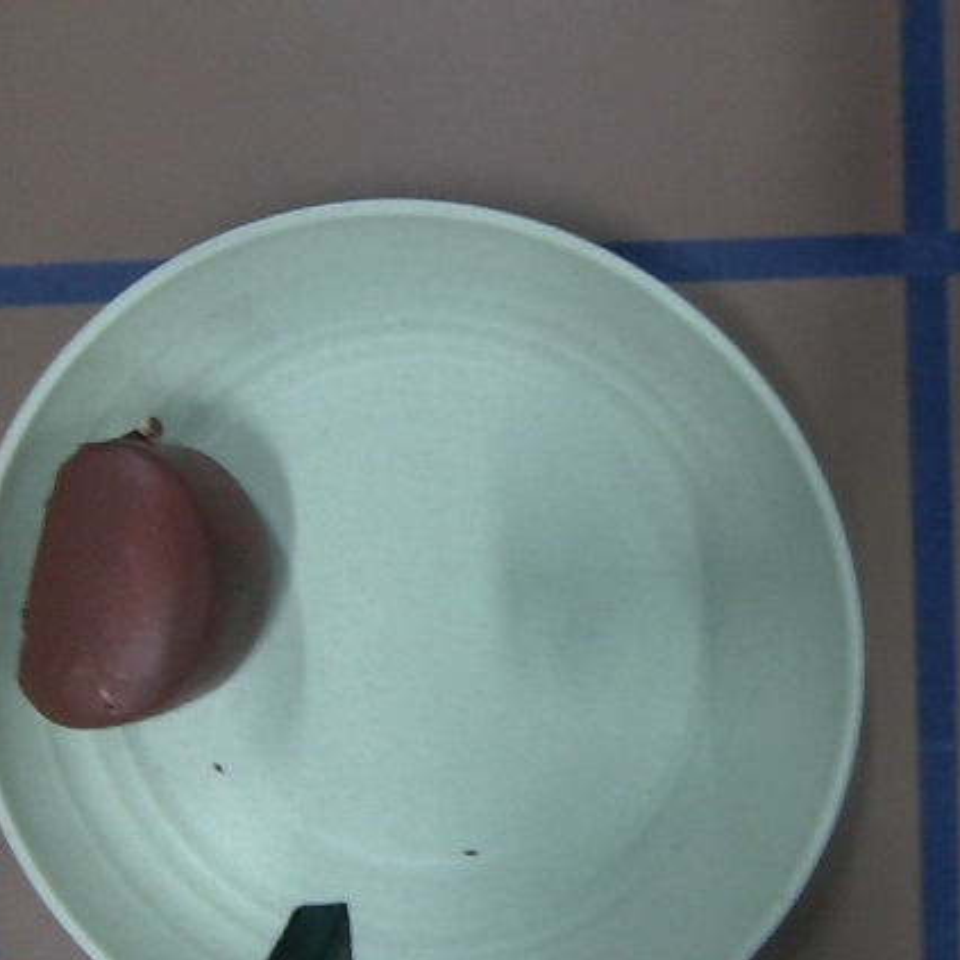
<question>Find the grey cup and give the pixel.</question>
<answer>can't see any grey cup</answer>
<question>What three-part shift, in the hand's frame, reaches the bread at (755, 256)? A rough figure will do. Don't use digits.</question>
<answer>can't see any bread</answer>
